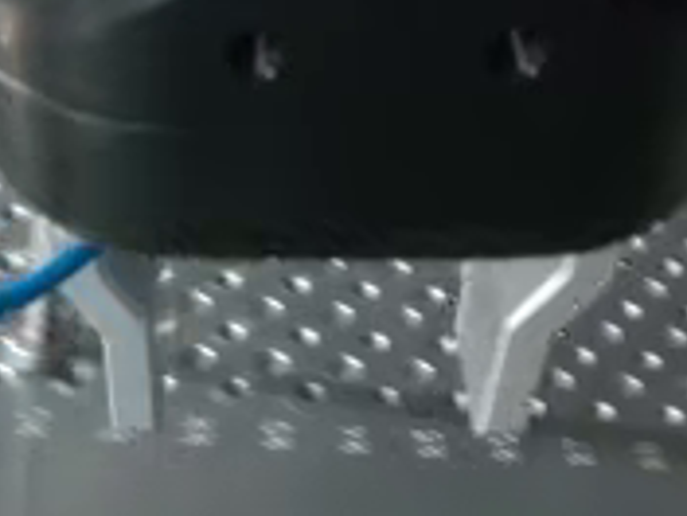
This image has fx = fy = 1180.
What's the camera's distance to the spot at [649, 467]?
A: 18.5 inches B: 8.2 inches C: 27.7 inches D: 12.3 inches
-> D: 12.3 inches
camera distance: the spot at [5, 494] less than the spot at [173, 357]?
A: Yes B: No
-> A: Yes
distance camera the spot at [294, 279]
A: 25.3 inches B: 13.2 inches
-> B: 13.2 inches
